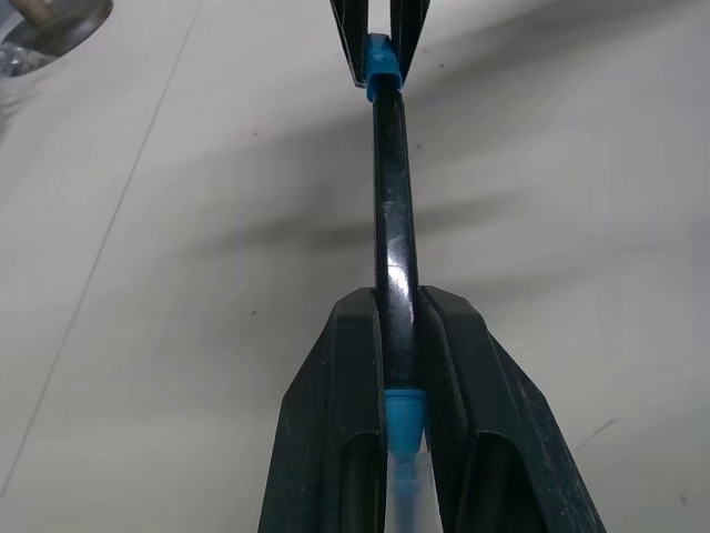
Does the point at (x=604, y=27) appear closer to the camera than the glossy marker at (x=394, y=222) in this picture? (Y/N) N
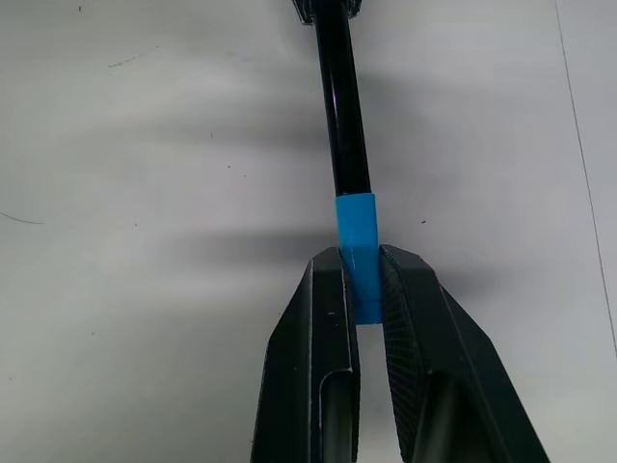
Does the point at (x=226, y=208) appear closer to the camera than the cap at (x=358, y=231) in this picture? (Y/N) N
